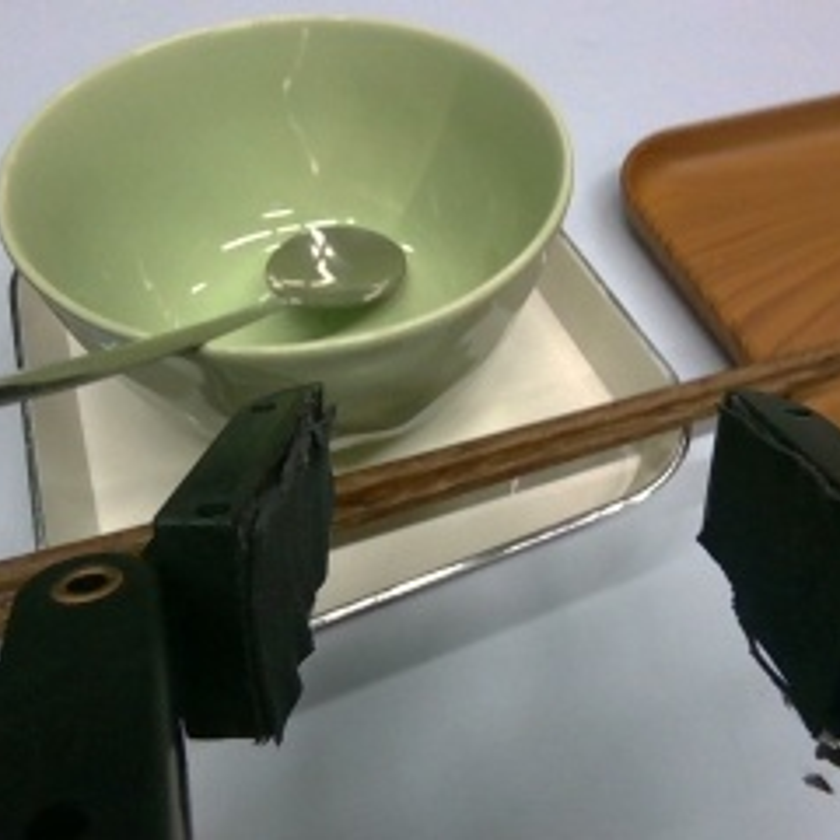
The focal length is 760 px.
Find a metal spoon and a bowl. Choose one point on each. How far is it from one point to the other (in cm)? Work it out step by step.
Metal spoon: at (334, 267), depth: about 20.9 cm
Bowl: at (274, 127), depth: about 20.8 cm
Offset across the image: about 4.2 cm
Depth offset = 20.9 - 20.8 = 0.1 cm
Straight-line distance = sqrt(offset across the image^2 + depth offset^2) = sqrt(4.2^2 + 0.1^2) = 4.2 cm
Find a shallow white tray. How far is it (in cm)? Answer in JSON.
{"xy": [113, 446], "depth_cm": 19.4}
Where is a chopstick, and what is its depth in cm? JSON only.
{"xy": [428, 481], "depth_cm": 16.4}
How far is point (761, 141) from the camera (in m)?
0.273
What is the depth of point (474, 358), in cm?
16.0
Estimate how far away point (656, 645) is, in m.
0.167
